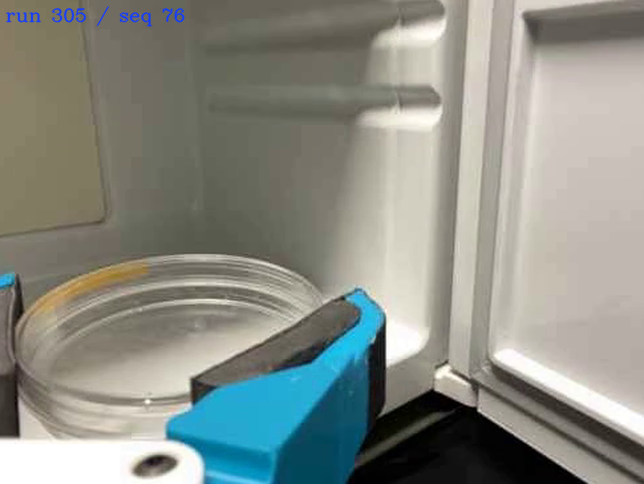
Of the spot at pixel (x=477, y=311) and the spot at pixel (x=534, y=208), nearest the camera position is the spot at pixel (x=534, y=208).
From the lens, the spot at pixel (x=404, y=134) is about 34 cm away.
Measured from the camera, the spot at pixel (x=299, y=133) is 43 cm away.
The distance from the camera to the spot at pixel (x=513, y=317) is 31 cm.
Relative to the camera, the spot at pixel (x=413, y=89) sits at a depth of 33 cm.
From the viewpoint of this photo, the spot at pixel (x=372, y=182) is 37 cm away.
